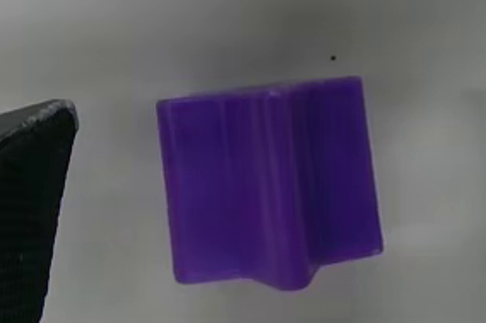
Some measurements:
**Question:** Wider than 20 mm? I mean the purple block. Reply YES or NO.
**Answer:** YES

